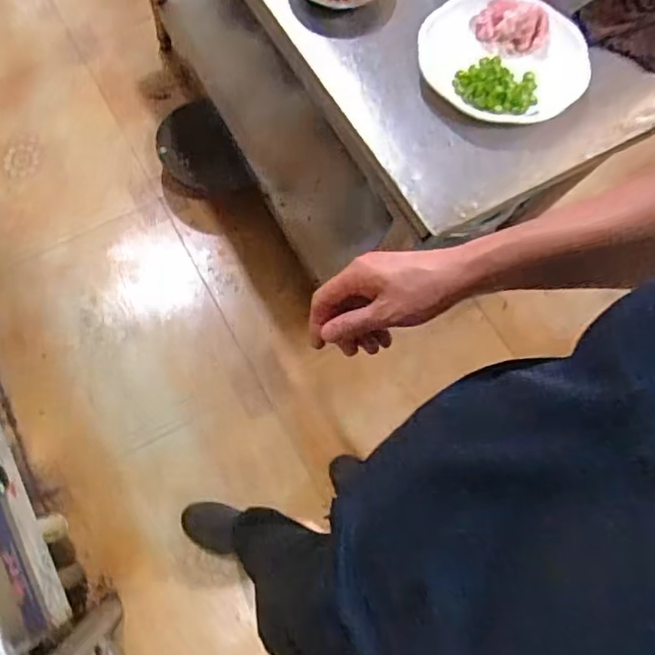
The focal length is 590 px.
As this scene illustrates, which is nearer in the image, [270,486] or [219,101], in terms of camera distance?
[270,486]

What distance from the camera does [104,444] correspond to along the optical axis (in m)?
1.39

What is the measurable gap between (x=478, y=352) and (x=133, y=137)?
3.965 feet

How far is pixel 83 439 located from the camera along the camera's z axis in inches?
54.42

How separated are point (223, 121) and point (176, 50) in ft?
1.85

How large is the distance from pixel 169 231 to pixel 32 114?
0.66 meters

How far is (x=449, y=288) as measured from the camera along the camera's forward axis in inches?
20.06

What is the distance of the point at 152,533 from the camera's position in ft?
4.39

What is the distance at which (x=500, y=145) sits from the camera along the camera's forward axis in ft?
2.84

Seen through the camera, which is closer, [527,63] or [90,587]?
[527,63]

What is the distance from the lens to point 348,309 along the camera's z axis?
21.87 inches

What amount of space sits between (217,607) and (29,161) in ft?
4.46

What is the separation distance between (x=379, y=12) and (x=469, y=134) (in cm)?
23.6

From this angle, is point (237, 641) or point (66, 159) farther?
point (66, 159)

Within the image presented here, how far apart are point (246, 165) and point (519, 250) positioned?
1.33 meters

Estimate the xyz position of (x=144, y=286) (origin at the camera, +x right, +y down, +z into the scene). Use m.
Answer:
(-0.531, -0.116, 1.611)

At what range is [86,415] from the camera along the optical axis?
1.42 metres

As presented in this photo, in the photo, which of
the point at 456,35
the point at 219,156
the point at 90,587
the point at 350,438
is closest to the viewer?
the point at 456,35

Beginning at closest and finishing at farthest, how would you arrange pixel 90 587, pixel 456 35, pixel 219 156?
pixel 456 35, pixel 90 587, pixel 219 156

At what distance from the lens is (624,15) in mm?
972

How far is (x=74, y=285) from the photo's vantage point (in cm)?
157.6

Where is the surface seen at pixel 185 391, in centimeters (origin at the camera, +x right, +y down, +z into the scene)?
(-38.0, 16.7, 150.0)

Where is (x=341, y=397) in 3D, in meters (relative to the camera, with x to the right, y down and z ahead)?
(0.015, 0.174, 1.530)
